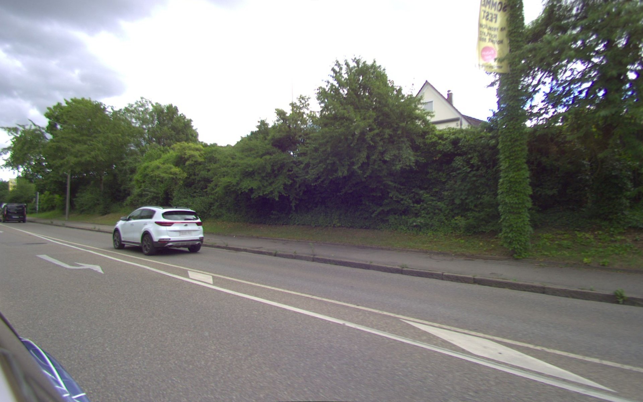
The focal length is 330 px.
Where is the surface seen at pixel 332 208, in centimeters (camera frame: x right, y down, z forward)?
(81, 42, 1698)

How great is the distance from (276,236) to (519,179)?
9.88m

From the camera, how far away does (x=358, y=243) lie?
40.2ft

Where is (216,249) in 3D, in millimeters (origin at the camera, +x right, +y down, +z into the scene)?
(-3430, 1657, 11420)

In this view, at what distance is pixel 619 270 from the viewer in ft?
24.0

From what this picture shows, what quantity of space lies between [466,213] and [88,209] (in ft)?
142

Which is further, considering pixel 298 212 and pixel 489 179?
pixel 298 212

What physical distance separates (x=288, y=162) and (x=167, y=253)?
25.9 ft

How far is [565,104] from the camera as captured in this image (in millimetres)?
8528

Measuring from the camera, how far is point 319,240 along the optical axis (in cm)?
1350

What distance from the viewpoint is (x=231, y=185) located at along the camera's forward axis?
16403 millimetres

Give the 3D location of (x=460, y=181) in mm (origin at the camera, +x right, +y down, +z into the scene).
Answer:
(5070, -628, 11789)

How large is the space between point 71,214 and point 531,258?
51.6 m

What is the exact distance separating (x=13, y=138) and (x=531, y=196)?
56.8 m

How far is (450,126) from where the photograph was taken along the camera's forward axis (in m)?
13.3

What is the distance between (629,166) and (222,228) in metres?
12.2

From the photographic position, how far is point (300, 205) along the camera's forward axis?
59.4 feet

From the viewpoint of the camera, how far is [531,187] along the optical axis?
352 inches

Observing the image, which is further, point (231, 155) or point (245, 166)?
point (231, 155)

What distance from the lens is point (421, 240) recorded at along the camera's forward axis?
11476 mm

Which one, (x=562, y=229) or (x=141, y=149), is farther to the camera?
(x=141, y=149)

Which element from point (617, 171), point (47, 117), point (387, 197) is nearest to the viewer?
point (617, 171)

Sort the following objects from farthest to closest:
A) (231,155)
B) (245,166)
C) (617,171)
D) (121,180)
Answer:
(121,180)
(231,155)
(245,166)
(617,171)
